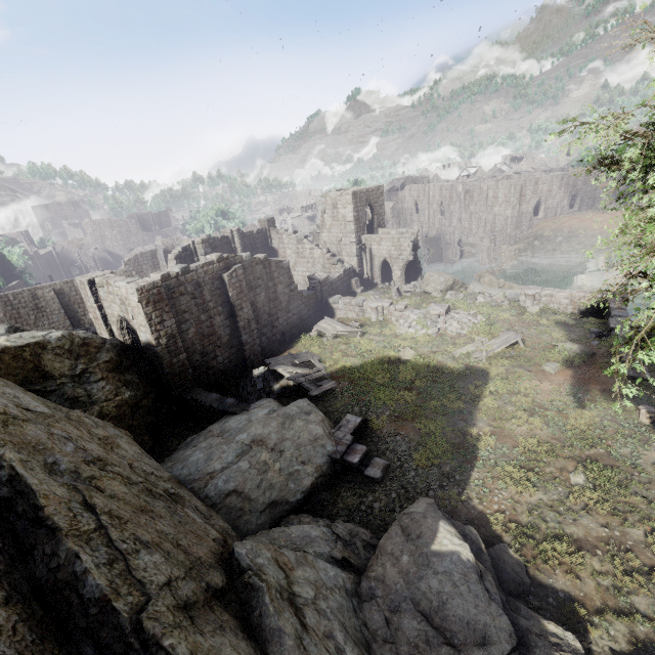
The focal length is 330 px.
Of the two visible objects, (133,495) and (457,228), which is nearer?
(133,495)

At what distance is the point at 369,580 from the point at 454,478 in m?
5.12

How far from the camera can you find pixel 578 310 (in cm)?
2281

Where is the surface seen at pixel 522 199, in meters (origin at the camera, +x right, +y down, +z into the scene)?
(28.30, -18.64, 47.53)

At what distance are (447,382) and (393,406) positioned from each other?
128 inches

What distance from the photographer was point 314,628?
18.9 ft

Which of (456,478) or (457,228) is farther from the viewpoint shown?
(457,228)

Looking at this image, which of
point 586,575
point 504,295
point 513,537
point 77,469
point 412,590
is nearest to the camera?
point 77,469

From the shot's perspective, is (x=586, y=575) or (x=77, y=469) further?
(x=586, y=575)

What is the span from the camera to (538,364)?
16453mm

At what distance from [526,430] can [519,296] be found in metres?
15.0

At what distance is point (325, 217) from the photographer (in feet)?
118

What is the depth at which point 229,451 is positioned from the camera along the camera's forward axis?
12.2 metres

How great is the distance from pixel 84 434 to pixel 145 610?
643 cm

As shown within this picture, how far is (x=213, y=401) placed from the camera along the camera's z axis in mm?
16109

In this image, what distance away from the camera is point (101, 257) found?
73.8 metres

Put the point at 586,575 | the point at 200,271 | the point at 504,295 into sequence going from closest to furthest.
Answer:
the point at 586,575, the point at 200,271, the point at 504,295

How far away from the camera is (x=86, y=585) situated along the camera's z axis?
446 centimetres

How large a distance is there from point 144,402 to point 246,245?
67.6 ft

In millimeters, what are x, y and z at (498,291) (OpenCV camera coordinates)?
(14787, -3134, 28250)

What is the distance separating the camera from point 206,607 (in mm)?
5234

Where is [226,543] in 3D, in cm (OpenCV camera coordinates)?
(-249, 534, 808)

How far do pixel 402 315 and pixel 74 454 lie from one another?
21064 millimetres
